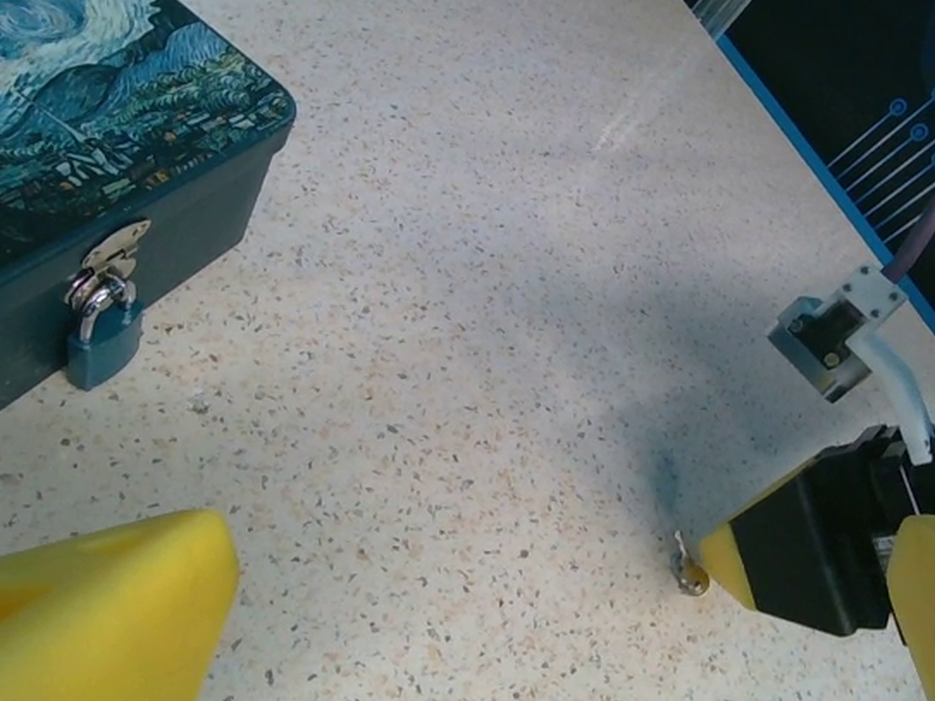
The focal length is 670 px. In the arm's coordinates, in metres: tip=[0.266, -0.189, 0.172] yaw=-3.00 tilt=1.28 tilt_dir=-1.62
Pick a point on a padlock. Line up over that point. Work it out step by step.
Padlock: pixel (104, 341)
Spot straight below the gripper: below the image
Offset right in the image: about -0.084 m
Offset up in the image: about 0.092 m
Image right, in the arm's axes = (cos(yaw), sin(yaw)) = (cos(-3.00), sin(-3.00)) = (-0.990, -0.141)
Image up, in the arm's axes = (-sin(yaw), cos(yaw)) = (0.141, -0.990)
Move = offset right * image right + offset up * image up = -0.084 * (-0.990, -0.141) + 0.092 * (0.141, -0.990) = (0.096, -0.079) m
Target = tip + move = (0.266, -0.189) + (0.096, -0.079) = (0.362, -0.268) m
Length of the move = sqrt(0.096^2 + (-0.079)^2) = 0.124 m
Lined up already (within 0.02 m)? 0.124 >= 0.02, so no
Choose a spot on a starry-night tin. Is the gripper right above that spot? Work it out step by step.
Starry-night tin: pixel (121, 97)
Spot straight below the gripper: below the image
Offset right in the image: about -0.107 m
Offset up in the image: about 0.144 m
Image right, in the arm's axes = (cos(yaw), sin(yaw)) = (cos(-3.00), sin(-3.00)) = (-0.990, -0.141)
Image up, in the arm's axes = (-sin(yaw), cos(yaw)) = (0.141, -0.990)
Move = offset right * image right + offset up * image up = -0.107 * (-0.990, -0.141) + 0.144 * (0.141, -0.990) = (0.126, -0.127) m
Target = tip + move = (0.266, -0.189) + (0.126, -0.127) = (0.392, -0.316) m
Length of the move = sqrt(0.126^2 + (-0.127)^2) = 0.179 m
Lined up (within 0.02 m)? 0.179 >= 0.02, so no
